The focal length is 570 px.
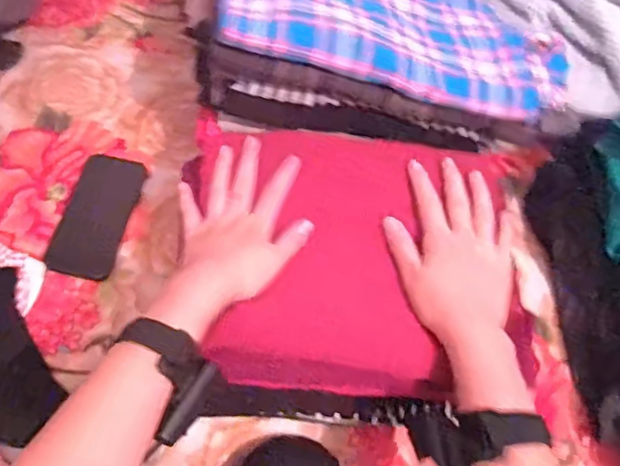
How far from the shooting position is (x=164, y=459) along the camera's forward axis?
0.580 metres

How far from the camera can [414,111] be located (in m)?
0.578

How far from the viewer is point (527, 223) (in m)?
0.736

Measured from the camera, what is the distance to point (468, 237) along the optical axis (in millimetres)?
531

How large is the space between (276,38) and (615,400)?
1.555 feet

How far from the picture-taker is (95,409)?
34.7 cm

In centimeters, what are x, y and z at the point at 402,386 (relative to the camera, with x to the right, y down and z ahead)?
(7.1, 12.5, 48.8)

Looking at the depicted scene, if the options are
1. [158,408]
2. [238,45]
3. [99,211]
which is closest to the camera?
[158,408]

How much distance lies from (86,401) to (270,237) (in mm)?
221

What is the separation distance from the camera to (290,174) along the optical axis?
0.547 m

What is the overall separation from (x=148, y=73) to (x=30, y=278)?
350 mm

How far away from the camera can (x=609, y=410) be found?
1.997 ft

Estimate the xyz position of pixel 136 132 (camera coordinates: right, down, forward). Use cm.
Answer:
(-23.6, -13.6, 73.8)

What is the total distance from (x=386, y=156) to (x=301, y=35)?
143 millimetres

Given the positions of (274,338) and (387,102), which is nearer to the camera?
(274,338)

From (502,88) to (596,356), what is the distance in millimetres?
287

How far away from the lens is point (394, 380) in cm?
49.1

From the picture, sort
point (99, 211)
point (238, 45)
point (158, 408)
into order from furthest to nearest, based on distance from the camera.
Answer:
1. point (99, 211)
2. point (238, 45)
3. point (158, 408)

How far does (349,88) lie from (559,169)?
0.975 ft

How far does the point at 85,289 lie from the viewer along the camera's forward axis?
1.972ft

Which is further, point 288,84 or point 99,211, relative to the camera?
point 99,211

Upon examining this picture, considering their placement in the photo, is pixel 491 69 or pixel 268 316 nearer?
pixel 268 316

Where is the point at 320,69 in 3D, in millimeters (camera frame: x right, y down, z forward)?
(6, -152, 532)
